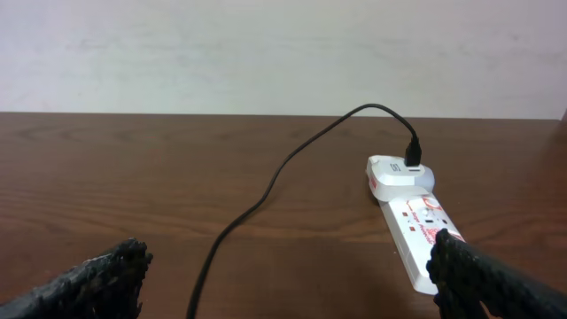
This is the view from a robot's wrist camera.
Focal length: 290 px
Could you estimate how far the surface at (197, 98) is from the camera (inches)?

24.2 inches

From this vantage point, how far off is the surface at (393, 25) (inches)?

20.9 inches

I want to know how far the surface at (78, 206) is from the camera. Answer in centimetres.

37.7 centimetres

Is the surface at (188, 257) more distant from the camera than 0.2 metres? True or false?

true

